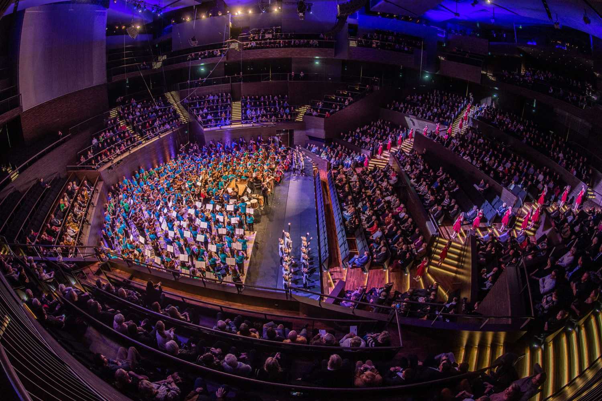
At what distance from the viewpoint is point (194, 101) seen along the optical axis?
27.8 meters

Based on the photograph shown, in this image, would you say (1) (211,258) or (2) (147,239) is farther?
(2) (147,239)

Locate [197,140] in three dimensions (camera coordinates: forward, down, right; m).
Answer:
(26.66, -4.25, -7.28)

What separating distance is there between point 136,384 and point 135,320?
222 centimetres

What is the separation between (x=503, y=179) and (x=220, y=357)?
14.2 metres

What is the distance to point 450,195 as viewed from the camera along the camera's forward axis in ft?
52.3

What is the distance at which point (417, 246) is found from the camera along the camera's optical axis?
1280 centimetres

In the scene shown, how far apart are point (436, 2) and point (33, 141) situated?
2339 centimetres

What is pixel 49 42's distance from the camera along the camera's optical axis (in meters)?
17.6

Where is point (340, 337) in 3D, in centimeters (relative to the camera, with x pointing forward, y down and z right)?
(742, 269, 77)

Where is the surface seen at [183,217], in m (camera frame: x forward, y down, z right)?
(16.16, 0.71, -5.03)

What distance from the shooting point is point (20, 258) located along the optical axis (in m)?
9.67

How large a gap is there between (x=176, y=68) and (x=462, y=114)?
20874mm

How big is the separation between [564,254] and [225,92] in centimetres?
2527

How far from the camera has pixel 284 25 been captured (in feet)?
99.1

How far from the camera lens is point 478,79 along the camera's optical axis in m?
24.0

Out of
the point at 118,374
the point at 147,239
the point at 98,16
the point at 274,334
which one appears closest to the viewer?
the point at 118,374

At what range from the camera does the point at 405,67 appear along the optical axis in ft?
95.3

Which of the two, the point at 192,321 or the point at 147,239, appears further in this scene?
the point at 147,239

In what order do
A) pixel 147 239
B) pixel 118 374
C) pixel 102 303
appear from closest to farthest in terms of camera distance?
pixel 118 374 → pixel 102 303 → pixel 147 239

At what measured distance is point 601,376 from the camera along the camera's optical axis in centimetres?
491

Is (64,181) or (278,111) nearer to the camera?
(64,181)

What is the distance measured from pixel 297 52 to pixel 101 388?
2710 centimetres
